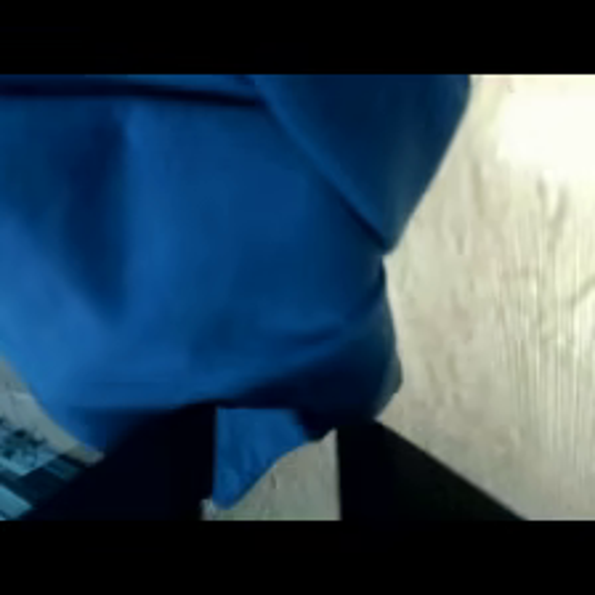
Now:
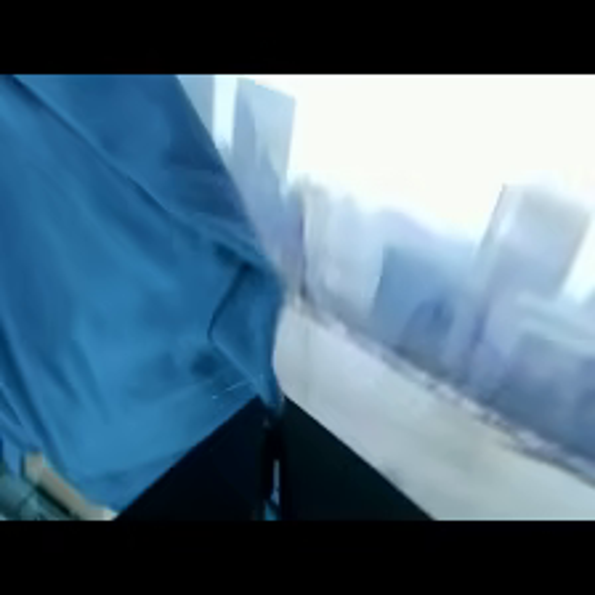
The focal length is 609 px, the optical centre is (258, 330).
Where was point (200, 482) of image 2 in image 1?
on the gripper
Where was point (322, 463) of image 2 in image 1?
on the gripper
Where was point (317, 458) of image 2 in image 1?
on the gripper
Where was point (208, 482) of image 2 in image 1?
on the gripper
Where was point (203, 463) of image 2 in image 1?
on the gripper
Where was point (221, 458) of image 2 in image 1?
on the gripper
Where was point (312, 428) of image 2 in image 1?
on the gripper
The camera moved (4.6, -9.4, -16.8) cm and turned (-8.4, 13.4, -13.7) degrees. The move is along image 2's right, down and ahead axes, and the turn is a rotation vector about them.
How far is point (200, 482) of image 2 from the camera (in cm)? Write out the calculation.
In image 1: it moves with the camera, so can't triangulate
Depth by eye ≈ 11.1 cm
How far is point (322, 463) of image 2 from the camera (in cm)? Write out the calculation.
In image 1: it moves with the camera, so can't triangulate
Depth by eye ≈ 12.0 cm
